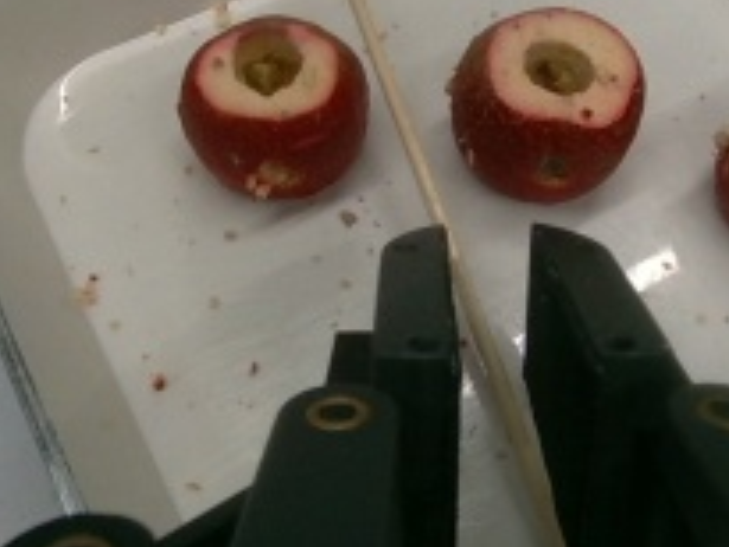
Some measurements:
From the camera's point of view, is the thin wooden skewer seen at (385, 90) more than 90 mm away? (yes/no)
yes
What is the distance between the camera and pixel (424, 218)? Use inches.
4.9 in
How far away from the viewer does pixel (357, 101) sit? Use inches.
4.6 in
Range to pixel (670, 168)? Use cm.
12.9 cm
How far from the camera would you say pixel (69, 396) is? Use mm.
101 mm
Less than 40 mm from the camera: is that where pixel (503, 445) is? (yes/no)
no
